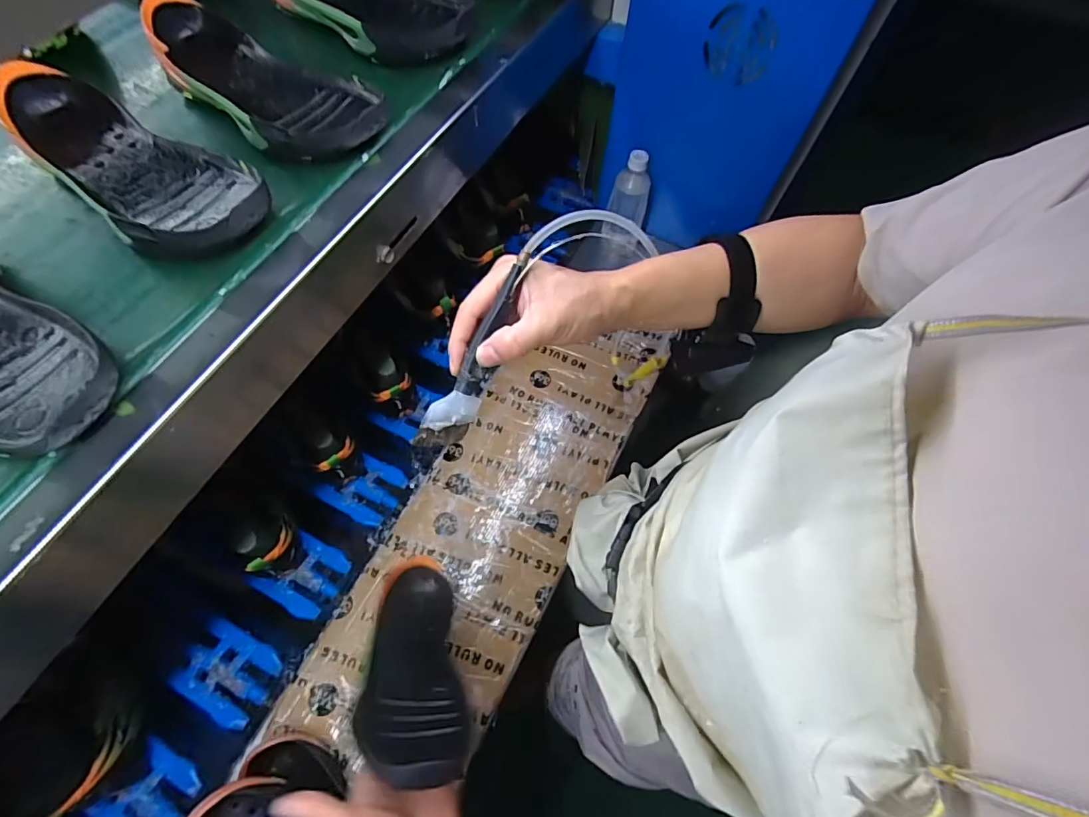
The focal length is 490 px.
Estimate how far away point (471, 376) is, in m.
0.351
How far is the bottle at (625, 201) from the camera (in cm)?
87.7
